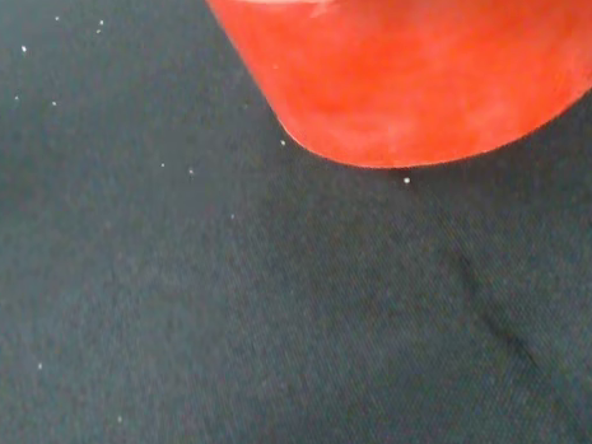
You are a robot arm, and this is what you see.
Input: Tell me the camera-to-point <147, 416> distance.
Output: The depth of point <147, 416> is 167 mm.
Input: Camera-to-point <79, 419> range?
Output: Seen from the camera, point <79, 419> lies at a depth of 173 mm.
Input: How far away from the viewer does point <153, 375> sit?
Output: The camera sees point <153, 375> at a depth of 172 mm.
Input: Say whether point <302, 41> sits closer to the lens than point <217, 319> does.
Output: yep
